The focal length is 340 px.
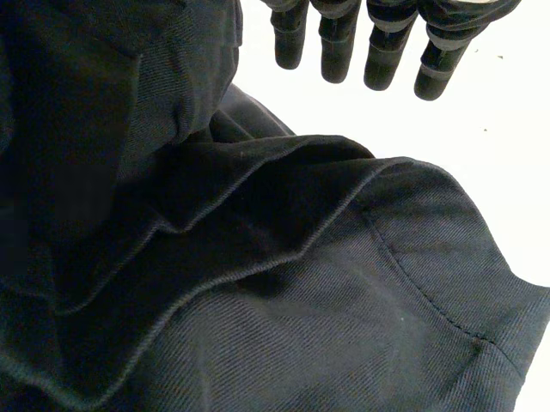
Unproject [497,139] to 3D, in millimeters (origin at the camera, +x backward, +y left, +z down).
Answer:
(-574, -385, -109)

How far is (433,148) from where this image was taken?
2.046 ft

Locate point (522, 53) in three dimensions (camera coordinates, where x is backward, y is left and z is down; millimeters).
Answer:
(-533, -399, -238)

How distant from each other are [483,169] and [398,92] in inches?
8.41

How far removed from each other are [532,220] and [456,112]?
22.2cm

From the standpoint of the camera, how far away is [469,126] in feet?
1.96

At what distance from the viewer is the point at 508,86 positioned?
1.808 ft

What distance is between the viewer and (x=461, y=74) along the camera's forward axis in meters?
0.59

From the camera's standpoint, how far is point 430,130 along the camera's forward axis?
638 mm

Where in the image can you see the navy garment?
(259, 284)

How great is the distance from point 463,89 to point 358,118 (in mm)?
261

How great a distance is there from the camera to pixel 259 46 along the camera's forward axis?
1.414ft

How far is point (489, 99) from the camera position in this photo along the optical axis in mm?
571

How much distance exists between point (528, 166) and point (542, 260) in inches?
6.34

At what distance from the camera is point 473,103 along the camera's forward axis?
58.6 centimetres
